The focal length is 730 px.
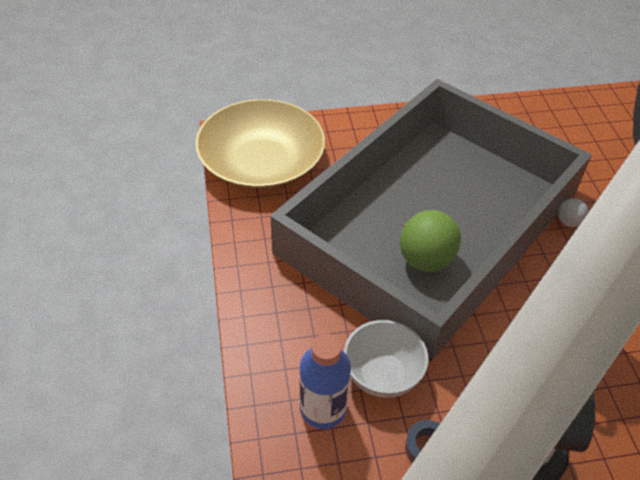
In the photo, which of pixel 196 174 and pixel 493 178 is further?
pixel 196 174

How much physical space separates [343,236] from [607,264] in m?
0.635

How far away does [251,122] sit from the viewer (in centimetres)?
113.4

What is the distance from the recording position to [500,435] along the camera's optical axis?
0.367m

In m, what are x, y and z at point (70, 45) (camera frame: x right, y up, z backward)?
(-0.875, 0.682, -2.548)

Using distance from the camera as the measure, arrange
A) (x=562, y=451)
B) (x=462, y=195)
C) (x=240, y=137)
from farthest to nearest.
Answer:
(x=240, y=137), (x=462, y=195), (x=562, y=451)

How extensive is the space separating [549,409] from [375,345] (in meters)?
0.512

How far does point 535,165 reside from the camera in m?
1.075

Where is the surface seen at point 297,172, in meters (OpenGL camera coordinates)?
(-0.033, 0.099, -1.065)

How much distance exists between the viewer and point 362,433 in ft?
2.670

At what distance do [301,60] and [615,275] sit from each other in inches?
88.58

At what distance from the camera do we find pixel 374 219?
102.2cm

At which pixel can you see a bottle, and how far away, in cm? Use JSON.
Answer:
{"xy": [324, 382], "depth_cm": 74.5}

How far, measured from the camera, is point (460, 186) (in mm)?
1068

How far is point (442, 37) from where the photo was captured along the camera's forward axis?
2628 mm

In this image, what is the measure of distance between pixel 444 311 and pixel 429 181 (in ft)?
0.965

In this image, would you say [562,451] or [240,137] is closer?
[562,451]

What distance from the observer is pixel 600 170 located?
1.101m
